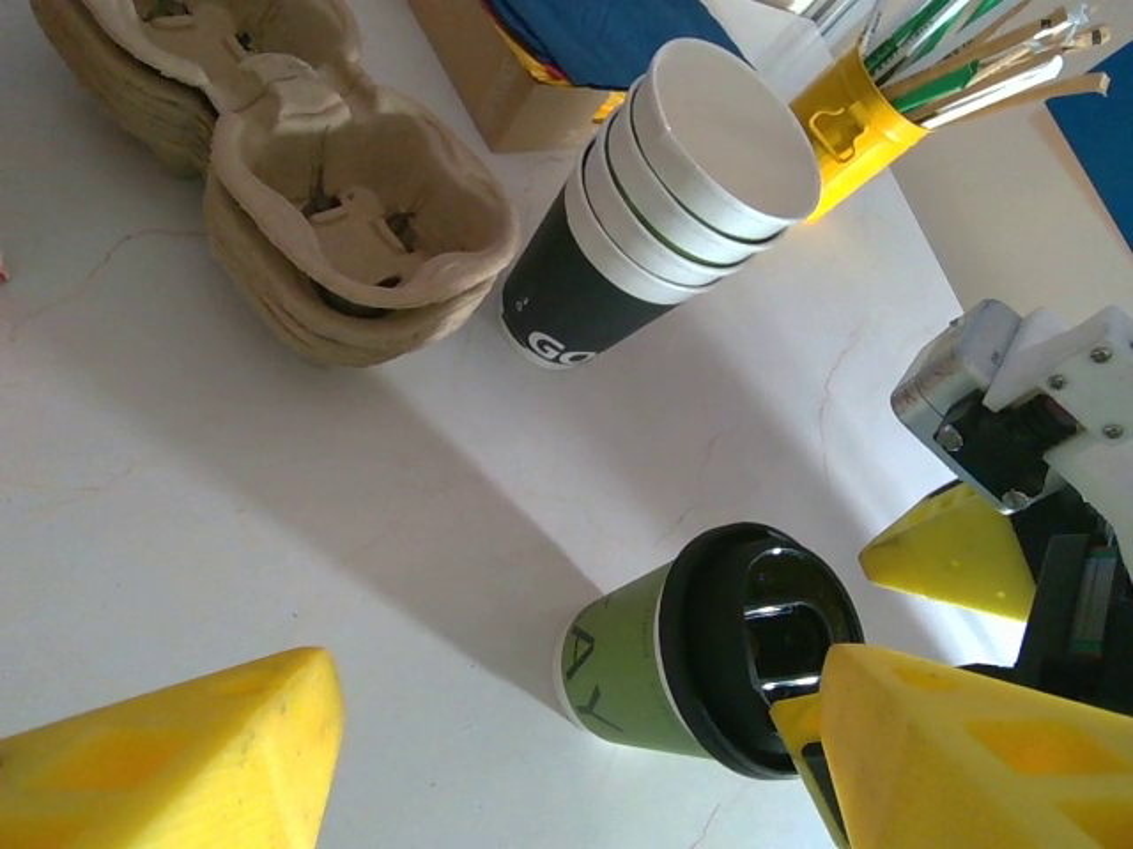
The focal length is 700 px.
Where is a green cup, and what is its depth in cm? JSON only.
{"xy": [678, 662], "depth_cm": 22.9}
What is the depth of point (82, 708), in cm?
22.9
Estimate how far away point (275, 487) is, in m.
0.29
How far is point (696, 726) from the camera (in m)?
0.23
